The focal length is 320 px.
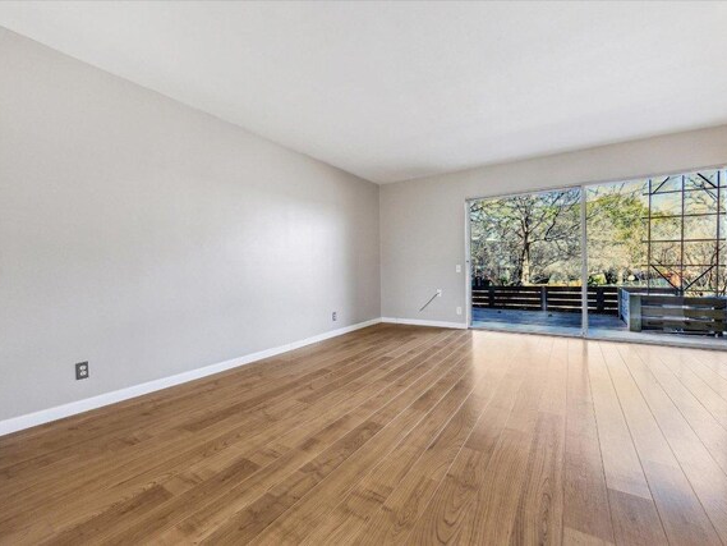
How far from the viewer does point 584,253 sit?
4.34 m

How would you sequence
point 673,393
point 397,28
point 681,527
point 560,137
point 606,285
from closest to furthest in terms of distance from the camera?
point 681,527 → point 397,28 → point 673,393 → point 560,137 → point 606,285

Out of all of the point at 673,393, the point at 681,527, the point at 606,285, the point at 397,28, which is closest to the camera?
the point at 681,527

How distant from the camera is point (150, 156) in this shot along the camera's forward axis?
2.76 m

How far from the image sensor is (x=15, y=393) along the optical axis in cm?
208

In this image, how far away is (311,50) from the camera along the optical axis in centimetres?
227

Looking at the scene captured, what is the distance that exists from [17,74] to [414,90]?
9.30ft

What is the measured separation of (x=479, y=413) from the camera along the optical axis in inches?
87.5

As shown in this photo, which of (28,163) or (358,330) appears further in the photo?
(358,330)

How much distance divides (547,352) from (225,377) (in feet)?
11.6

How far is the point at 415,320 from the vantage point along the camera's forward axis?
5.67 metres

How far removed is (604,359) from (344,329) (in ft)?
10.9

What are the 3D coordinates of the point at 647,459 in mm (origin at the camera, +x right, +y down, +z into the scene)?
(1468, 966, 1653)

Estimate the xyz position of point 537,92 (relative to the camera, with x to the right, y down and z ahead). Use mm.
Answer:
(1553, -1609, 2857)

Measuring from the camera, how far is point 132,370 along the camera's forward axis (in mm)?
2619

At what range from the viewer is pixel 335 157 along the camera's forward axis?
178 inches

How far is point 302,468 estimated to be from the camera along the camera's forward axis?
1635 mm

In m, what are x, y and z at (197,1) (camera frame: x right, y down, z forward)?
(-0.96, -1.57, 1.86)

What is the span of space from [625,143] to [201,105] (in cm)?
498

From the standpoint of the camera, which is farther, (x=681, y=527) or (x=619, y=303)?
(x=619, y=303)

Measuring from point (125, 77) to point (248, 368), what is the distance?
9.11 feet

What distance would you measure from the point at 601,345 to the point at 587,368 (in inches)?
45.1

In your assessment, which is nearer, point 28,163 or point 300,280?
point 28,163
